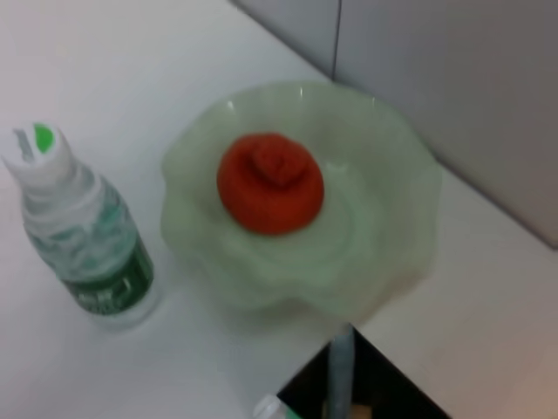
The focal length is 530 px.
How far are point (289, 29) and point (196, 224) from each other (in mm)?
267

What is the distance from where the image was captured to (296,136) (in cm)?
47.8

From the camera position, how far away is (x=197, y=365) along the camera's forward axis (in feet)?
1.291

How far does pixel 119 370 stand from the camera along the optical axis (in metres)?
0.391

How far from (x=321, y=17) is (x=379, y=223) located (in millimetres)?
217

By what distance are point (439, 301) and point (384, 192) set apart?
101mm

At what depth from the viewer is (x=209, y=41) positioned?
587mm

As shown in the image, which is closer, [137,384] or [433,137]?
[137,384]

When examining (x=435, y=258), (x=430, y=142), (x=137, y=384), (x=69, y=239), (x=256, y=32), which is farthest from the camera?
(x=256, y=32)

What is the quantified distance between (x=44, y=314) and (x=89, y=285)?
0.099 meters

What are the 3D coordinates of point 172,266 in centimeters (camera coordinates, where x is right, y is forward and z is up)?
(-9.3, 43.8, -4.6)

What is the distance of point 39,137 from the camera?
27.6 cm

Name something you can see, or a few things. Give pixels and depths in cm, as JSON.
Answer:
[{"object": "bottle", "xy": [83, 230], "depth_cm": 30.9}]

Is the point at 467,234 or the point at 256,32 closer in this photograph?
the point at 467,234

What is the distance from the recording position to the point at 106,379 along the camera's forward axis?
388mm

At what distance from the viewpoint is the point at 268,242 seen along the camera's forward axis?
0.440m

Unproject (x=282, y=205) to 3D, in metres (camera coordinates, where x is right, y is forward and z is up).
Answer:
(-0.002, 0.423, 0.004)

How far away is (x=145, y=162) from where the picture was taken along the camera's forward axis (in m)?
0.497
